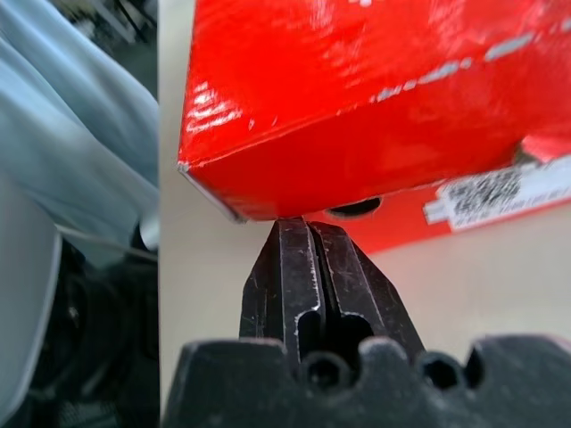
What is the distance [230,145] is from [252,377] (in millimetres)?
46

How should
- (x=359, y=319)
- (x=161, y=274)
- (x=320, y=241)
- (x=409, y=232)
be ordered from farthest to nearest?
(x=161, y=274), (x=409, y=232), (x=320, y=241), (x=359, y=319)

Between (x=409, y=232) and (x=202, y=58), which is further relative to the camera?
(x=409, y=232)

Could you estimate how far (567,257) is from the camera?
11.3cm

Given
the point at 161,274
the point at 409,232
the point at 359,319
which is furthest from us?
the point at 161,274

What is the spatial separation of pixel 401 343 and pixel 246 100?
0.058 metres

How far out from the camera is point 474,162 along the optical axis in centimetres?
7.6

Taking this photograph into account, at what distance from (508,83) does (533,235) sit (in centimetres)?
7.9

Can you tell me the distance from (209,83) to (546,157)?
0.077 m

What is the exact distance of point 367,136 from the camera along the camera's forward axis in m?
0.073

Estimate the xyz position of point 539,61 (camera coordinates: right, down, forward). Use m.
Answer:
(0.047, -0.028, 0.063)

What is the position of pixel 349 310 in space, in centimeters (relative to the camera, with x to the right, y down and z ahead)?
(1.2, 1.7, 6.1)

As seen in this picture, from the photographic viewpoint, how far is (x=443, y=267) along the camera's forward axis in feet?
0.421

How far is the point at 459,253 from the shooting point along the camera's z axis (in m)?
0.128

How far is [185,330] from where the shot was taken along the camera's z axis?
0.165 m

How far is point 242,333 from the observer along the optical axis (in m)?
0.067

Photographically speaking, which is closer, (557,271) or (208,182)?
(208,182)

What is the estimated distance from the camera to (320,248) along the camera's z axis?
0.268 feet

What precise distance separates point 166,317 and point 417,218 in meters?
0.126

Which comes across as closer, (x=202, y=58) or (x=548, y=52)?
(x=548, y=52)

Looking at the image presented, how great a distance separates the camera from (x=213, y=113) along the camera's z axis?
81mm

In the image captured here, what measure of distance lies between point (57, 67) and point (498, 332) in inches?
28.83

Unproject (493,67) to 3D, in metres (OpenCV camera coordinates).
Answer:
(0.039, -0.027, 0.063)
